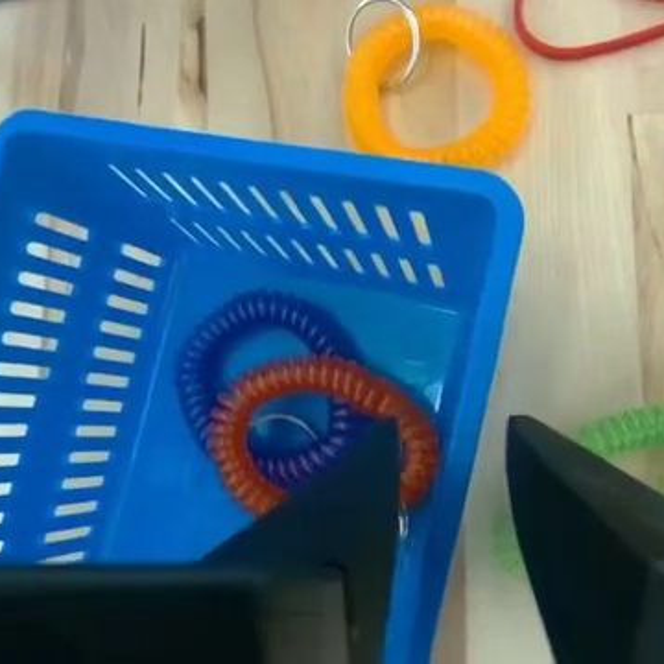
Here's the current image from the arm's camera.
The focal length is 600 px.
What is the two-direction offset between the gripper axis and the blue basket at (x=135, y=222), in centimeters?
Left 7.9cm, up 3.1cm.

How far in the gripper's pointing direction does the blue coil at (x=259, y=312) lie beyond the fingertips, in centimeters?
5.7cm.

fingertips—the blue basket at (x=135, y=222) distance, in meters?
0.102m.

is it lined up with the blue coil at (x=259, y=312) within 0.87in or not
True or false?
False.

